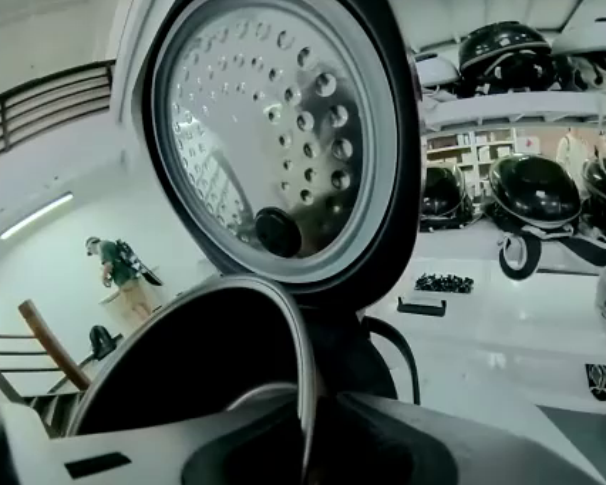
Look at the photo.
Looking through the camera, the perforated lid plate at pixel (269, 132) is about 14.4 cm away.
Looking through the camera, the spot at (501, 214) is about 59.4 cm away.
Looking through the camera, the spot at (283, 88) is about 12.7 cm away.
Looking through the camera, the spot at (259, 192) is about 16.8 cm away.
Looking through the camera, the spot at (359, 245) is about 13.1 cm away.
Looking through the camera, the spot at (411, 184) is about 9.6 cm away.
